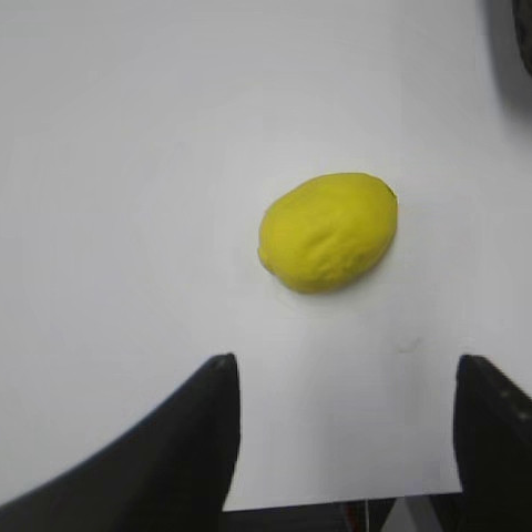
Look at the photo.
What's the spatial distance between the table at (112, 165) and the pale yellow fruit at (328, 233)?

roughly 17.0 centimeters

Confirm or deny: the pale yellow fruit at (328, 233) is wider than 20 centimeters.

no

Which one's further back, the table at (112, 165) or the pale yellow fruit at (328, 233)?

I think the table.

